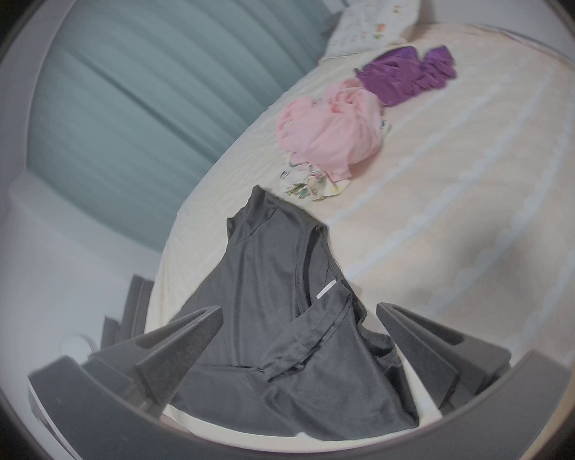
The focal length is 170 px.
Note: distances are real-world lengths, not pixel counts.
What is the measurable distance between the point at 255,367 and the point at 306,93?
91.5cm

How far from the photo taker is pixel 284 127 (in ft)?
0.968

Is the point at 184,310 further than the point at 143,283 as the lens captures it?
No

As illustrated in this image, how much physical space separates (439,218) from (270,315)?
9.74 inches

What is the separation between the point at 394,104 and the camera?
0.247 meters

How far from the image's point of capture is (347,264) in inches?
7.62

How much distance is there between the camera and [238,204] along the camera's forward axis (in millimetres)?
482

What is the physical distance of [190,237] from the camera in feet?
2.274

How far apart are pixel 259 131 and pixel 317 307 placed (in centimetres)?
85.6

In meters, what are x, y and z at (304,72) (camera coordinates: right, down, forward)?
(0.125, -1.310, 1.066)

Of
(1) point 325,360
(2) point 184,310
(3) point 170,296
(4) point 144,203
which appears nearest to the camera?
(1) point 325,360

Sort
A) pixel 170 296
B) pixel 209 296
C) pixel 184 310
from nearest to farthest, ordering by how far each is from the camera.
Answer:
pixel 209 296, pixel 184 310, pixel 170 296

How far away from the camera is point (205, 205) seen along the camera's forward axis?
75.1 centimetres

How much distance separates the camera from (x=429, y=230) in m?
0.142

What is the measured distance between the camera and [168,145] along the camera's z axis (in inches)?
51.12

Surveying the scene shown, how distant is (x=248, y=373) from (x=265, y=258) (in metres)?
0.184

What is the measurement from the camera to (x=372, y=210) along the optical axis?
200mm

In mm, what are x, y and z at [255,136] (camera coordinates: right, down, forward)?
(-163, -461, 763)

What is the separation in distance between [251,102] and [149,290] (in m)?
2.450

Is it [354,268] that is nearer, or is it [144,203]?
[354,268]

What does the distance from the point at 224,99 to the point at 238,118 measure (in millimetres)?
208

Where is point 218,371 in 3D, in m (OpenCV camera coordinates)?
(-0.123, 0.247, 0.231)

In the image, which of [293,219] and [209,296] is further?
[209,296]
